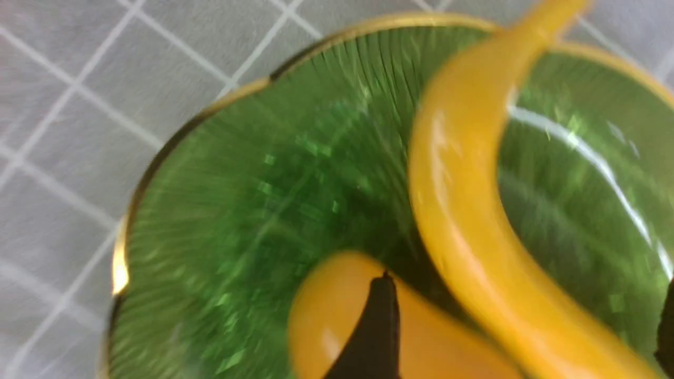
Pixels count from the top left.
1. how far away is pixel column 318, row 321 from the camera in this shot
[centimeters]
Close to 16.5 cm.
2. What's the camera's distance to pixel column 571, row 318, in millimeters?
Estimated at 158 mm.
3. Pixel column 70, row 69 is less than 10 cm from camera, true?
No.
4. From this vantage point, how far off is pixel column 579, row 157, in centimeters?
Estimated at 20.3 cm.
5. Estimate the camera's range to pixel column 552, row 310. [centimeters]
About 15.6 cm.
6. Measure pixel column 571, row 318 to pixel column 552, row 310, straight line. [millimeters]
Estimated: 8 mm.
